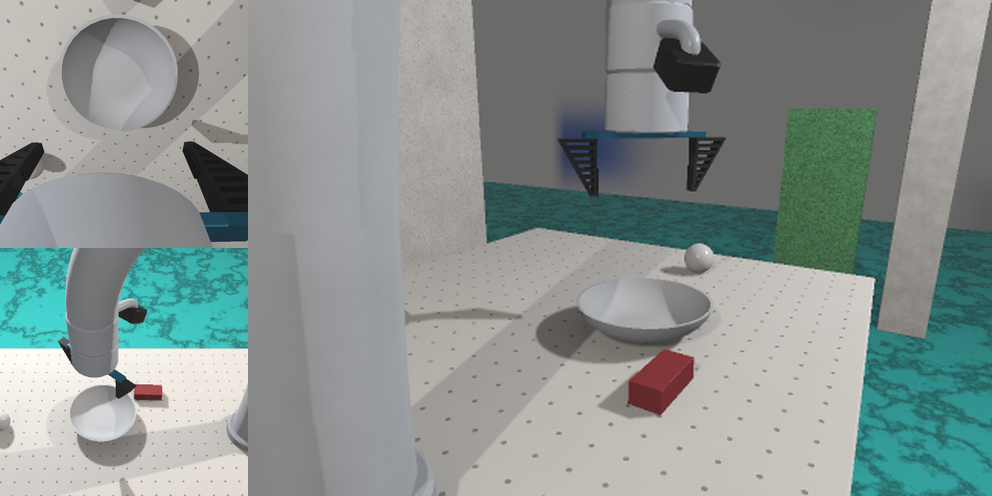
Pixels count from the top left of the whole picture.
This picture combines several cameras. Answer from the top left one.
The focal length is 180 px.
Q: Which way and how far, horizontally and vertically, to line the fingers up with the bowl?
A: Right by 0 millimeters, up by 12 millimeters.
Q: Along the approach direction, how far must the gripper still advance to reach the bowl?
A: About 132 millimeters.
